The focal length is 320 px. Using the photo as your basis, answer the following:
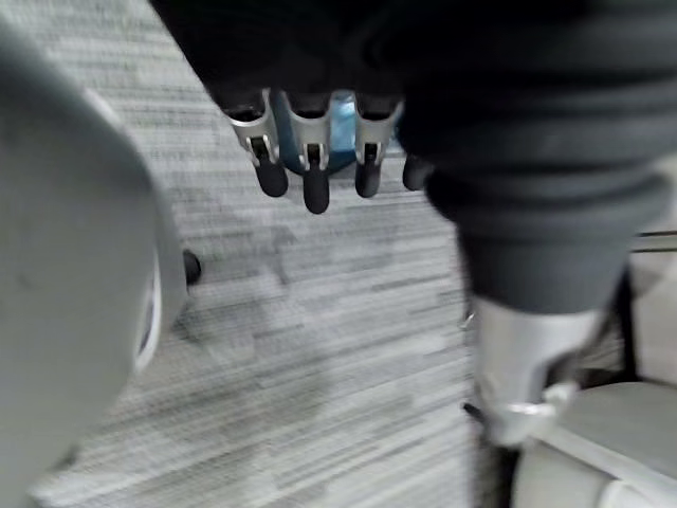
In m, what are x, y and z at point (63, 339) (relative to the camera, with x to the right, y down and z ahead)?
(-0.090, 0.024, 0.102)

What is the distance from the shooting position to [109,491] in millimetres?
478

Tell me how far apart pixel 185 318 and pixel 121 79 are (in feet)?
1.22

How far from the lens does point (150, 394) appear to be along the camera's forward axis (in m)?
0.50

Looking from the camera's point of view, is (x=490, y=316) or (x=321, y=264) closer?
(x=490, y=316)

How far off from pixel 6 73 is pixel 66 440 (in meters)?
0.13

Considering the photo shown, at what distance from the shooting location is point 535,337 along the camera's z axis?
0.216 feet

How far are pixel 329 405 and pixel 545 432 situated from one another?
0.40 m

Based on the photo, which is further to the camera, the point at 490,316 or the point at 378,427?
the point at 378,427

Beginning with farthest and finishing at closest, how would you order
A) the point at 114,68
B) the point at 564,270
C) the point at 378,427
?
the point at 378,427, the point at 114,68, the point at 564,270

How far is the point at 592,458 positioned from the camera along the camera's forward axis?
0.50 m

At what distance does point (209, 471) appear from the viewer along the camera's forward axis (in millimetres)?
533

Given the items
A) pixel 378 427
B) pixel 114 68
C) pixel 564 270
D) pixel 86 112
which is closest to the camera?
pixel 564 270

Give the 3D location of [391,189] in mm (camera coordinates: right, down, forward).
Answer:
(96, -156, 685)

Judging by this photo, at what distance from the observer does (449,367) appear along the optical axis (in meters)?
0.75

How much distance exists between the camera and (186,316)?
52.1 centimetres

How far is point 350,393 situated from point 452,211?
2.113ft

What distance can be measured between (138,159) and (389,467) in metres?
0.75

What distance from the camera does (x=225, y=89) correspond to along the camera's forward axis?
0.08 meters

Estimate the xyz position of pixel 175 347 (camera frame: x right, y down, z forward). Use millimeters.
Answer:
(-276, 136, 515)

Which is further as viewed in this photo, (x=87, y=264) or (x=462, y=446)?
(x=462, y=446)

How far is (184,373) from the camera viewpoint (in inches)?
20.46

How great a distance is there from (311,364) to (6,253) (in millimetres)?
567
